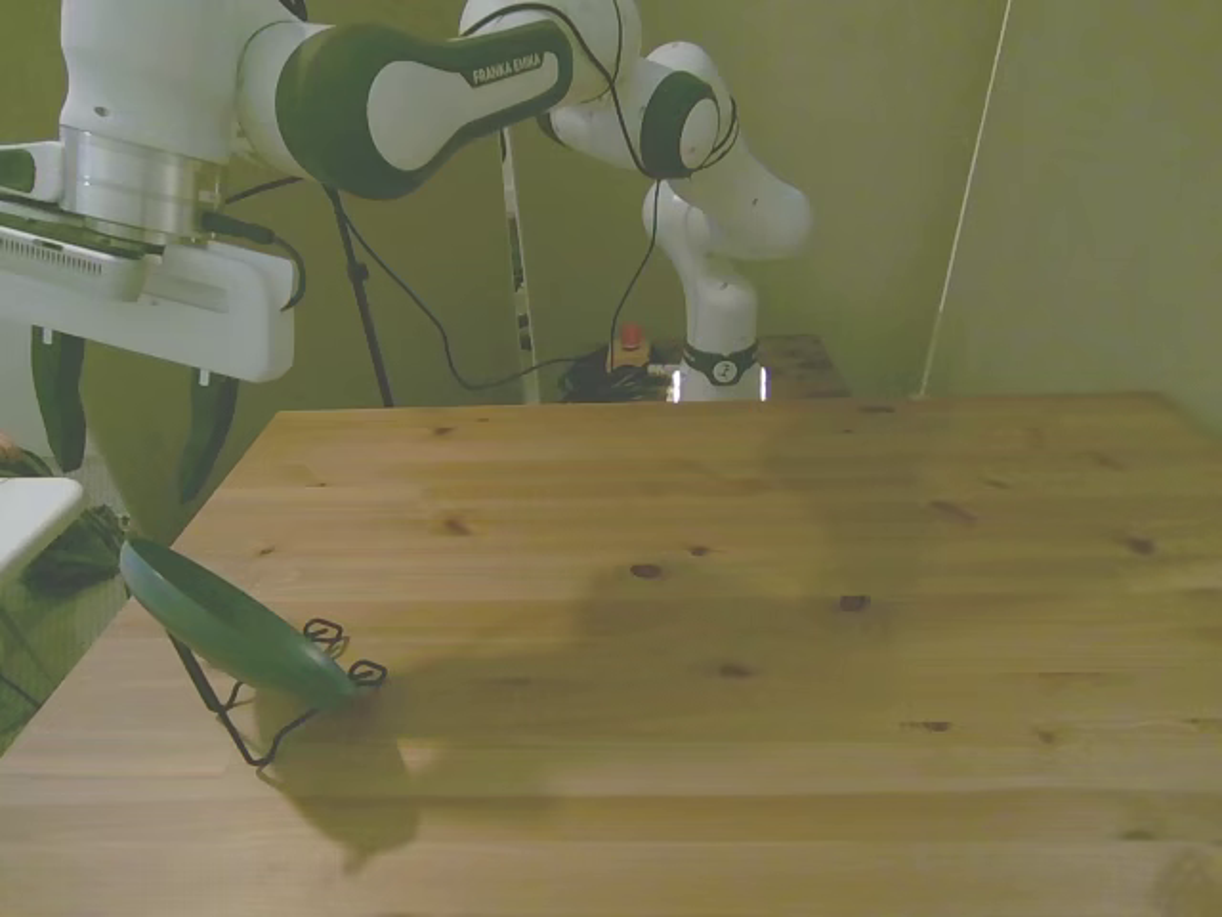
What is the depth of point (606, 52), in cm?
66.6
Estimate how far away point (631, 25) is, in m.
0.69
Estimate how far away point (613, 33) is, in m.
0.67
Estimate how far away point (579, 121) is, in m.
0.78
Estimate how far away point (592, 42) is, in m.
0.65
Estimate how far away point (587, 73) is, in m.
0.66
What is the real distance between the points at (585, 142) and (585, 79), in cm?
12.7
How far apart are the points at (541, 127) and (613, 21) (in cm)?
18.1
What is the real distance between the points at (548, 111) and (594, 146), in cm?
6.5
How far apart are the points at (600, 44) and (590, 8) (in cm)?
2.9
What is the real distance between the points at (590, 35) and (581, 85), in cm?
4.1
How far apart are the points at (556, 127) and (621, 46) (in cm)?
14.2
